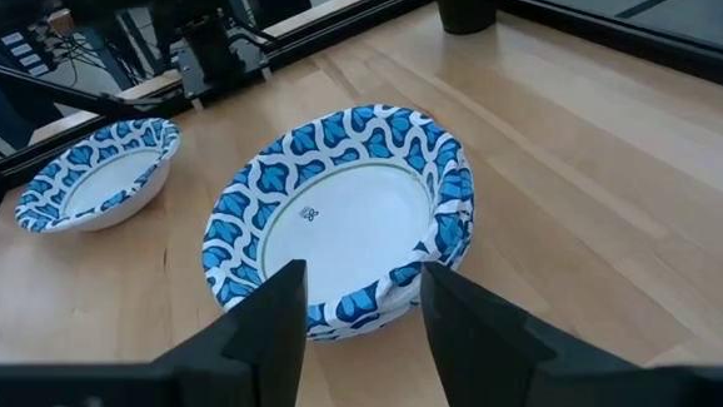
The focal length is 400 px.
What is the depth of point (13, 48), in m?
1.864
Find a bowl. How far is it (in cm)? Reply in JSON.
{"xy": [96, 185], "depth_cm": 49.4}
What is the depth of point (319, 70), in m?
0.560
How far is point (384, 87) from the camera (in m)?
0.479
